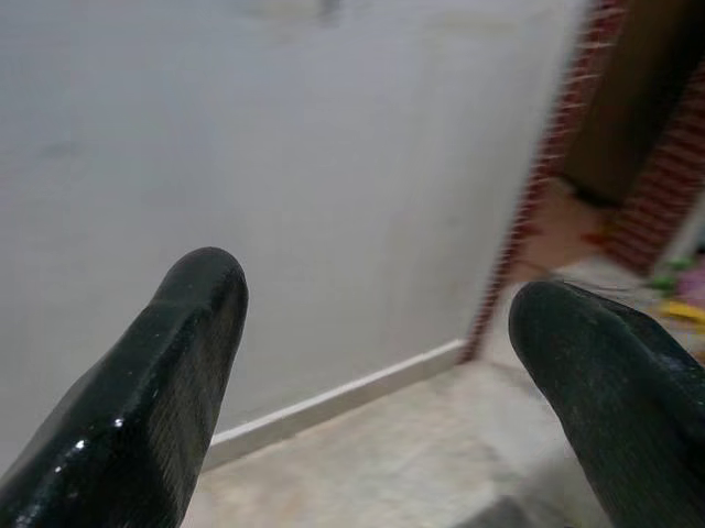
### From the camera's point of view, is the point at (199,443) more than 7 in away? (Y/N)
N.

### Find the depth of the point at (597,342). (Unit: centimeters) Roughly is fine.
7 cm.

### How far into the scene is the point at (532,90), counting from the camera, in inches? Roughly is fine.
31 in.

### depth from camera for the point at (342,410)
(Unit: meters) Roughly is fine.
0.95 m.

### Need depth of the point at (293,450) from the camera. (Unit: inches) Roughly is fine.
35 in.

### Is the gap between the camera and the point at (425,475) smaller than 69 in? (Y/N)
Y.

